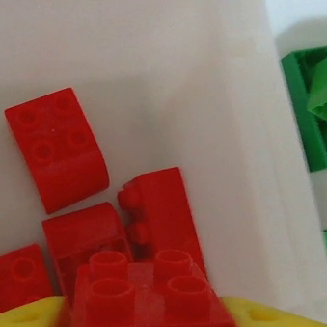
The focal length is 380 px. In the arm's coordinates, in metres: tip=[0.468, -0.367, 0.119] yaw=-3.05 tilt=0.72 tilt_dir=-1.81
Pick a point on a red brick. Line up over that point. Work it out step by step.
Red brick: at (154, 314)
Where the gripper would land: (142, 318)
Error right in the image ≈ -0.004 m
Error up in the image ≈ 0.003 m
Image right, in the arm's axes = (cos(yaw), sin(yaw)) = (cos(-3.05), sin(-3.05)) = (-0.996, -0.091)
Image up, in the arm's axes = (-sin(yaw), cos(yaw)) = (0.091, -0.996)
Move = error right × image right + error up × image up = -0.004 × (-0.996, -0.091) + 0.003 × (0.091, -0.996) = (0.004, -0.003) m
New position = tip + move = (0.468, -0.367) + (0.004, -0.003) = (0.472, -0.370) m
Distance to move = √(0.004² + (-0.003)²) = 0.005 m
Lined up before moving (within 0.02 m)? 0.005 < 0.02, so yes
